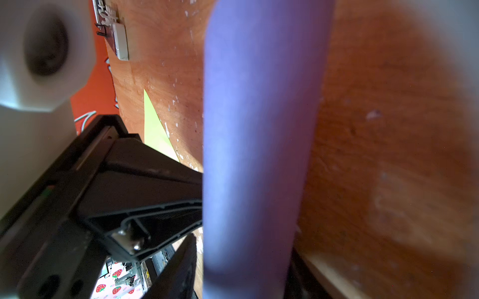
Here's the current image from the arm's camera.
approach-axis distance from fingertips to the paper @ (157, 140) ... 17.4 cm.
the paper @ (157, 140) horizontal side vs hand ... Left.
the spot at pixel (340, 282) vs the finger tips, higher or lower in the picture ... Lower.
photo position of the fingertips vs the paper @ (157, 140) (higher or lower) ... Lower.
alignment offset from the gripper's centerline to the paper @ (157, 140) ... 12.2 cm to the left; 2.2 cm down.
